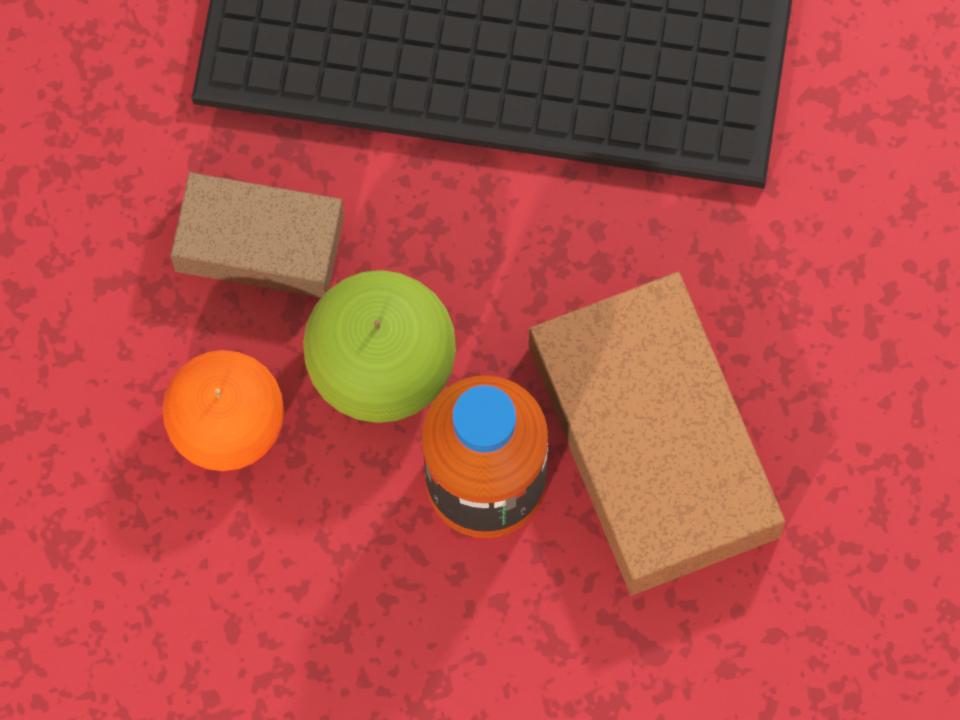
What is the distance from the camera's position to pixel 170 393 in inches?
76.31

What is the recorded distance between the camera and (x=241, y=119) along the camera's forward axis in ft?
6.635

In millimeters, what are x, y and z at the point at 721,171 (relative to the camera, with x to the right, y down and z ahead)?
(125, -97, 1998)

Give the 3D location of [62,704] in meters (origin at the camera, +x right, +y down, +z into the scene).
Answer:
(-0.209, 0.173, 1.941)

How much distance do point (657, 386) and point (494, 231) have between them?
130 millimetres

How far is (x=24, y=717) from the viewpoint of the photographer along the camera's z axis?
76.34 inches

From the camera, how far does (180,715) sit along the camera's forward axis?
1939 millimetres

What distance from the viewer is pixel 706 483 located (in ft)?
6.327

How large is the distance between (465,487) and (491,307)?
0.150 m

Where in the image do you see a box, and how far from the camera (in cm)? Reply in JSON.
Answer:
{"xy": [655, 433], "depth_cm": 193.6}

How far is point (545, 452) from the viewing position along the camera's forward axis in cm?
188.3

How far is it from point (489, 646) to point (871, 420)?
227mm

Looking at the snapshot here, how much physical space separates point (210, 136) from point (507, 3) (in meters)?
0.170

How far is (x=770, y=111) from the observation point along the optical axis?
200.6 centimetres

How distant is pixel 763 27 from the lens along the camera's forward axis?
2.016m
